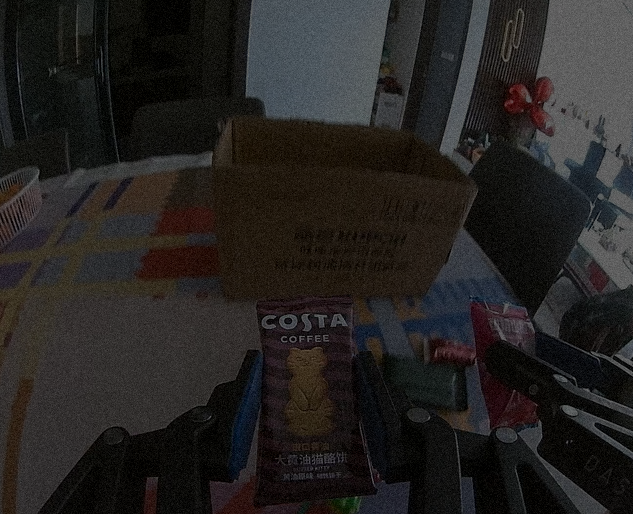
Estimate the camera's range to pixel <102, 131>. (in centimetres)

The camera is separated from pixel <102, 131> by 119.8 cm.

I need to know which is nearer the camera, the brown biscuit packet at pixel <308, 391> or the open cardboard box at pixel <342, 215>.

In the depth comparison of the brown biscuit packet at pixel <308, 391> and the open cardboard box at pixel <342, 215>, the closer one is the brown biscuit packet.

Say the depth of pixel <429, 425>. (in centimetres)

Pixel <429, 425> appears at a camera distance of 6.8 cm.

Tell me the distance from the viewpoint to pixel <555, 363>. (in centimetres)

Looking through the camera, pixel <555, 363> is about 12.3 cm away.

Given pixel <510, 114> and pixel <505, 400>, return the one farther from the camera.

Comparing how far pixel <510, 114> and pixel <505, 400> are from the camera, the farther is pixel <510, 114>.

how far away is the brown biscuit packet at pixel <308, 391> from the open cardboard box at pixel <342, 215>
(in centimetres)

The straight-line distance between the open cardboard box at pixel <342, 215> and the brown biscuit packet at pixel <308, 391> is 16.3 cm.

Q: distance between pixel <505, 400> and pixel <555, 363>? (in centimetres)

Straight-line distance, pixel <505, 400> to pixel <555, 363>: 4.4 cm.

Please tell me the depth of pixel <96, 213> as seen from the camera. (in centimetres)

Seen from the camera, pixel <96, 213> lies at a depth of 41.0 cm.

